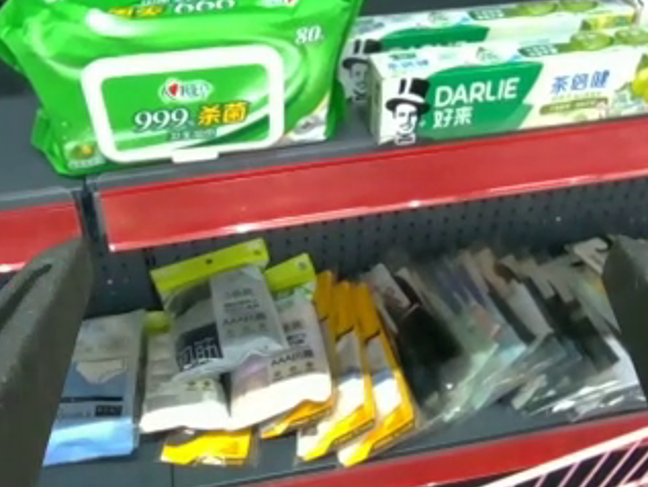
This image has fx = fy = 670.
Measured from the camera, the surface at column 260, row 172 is 16.7 inches away.
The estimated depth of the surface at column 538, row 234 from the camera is 36.8 inches.
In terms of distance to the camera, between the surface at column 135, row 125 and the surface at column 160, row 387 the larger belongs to the surface at column 160, row 387.
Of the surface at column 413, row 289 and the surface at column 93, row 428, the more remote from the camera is the surface at column 413, row 289.
